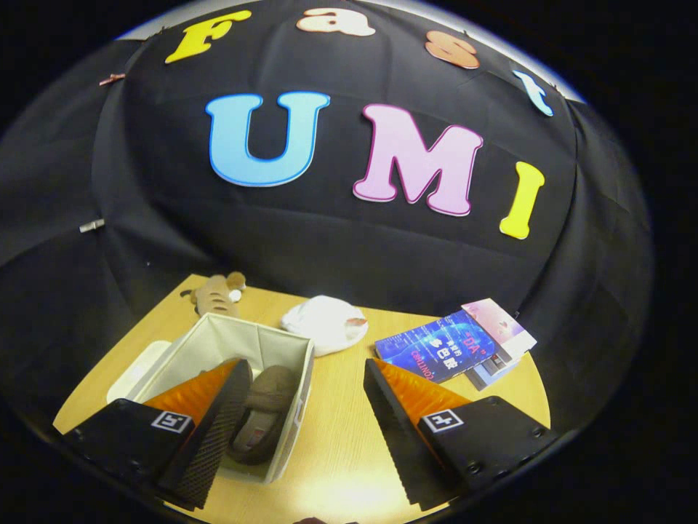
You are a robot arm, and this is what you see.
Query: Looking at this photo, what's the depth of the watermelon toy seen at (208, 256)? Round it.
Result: I can't tell, because I don't see any watermelon toy.
Query: Give me the depth of the plush toy seen at (218, 292). Round it.
Result: 0.56 m
Query: Measure the point at (468, 129) to the point at (334, 204), straight line. Round it.
Result: 0.50 m
Query: Is the point at (222, 339) more distant from the camera than 0.7 m?
Result: Nope
